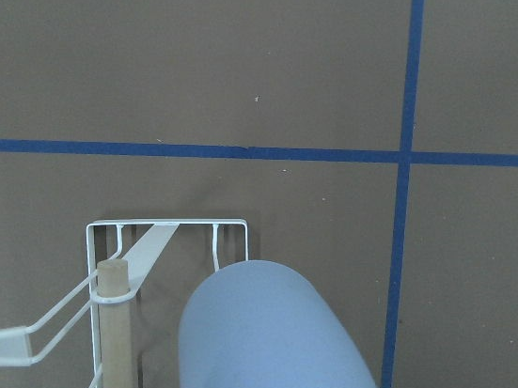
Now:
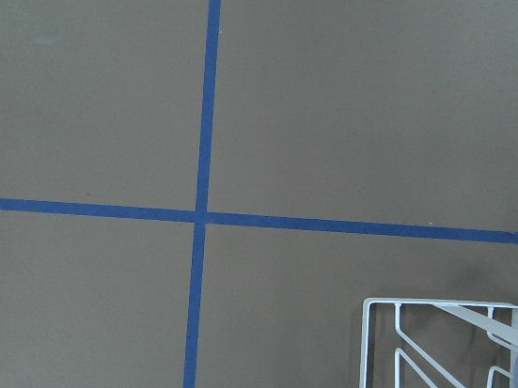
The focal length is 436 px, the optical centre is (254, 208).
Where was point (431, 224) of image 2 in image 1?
[159, 141]
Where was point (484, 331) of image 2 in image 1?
[219, 248]
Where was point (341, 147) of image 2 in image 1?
[55, 60]
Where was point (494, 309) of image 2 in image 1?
[228, 226]
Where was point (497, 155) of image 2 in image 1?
[228, 63]
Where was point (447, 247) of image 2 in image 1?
[177, 165]
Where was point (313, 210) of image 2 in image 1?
[31, 131]
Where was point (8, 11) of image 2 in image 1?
out of view
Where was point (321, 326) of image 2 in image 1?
[52, 250]
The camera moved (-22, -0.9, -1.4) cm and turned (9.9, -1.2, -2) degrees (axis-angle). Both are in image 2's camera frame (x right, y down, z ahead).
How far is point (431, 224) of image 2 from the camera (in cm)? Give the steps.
In image 1: (159, 141)
Lens distortion: small
Without the rotation = (159, 141) rotated by (-9.9, 1.2, 2) degrees = (171, 214)
Parallax in x = 171 − 431 = -260 px
Pixels from centre = 171 − 254 = -83 px
Depth = (focal length × move right − pixels from centre × move ahead) ÷ parallax = (436 × (-22) − (-83) × (-1.4)) ÷ (-260) = (-9592 − 116.2) ÷ (-260) = -9708.2 ÷ (-260) = 37.3 cm
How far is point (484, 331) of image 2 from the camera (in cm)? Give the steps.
In image 1: (219, 248)
Lens distortion: small
Without the rotation = (219, 248) rotated by (-9.9, 1.2, 2) degrees = (224, 325)
Parallax in x = 224 − 484 = -260 px
Pixels from centre = 224 − 254 = -30 px
Depth = (focal length × move right − pixels from centre × move ahead) ÷ parallax = (436 × (-22) − (-30) × (-1.4)) ÷ (-260) = (-9592 − 42) ÷ (-260) = -9634 ÷ (-260) = 37.1 cm
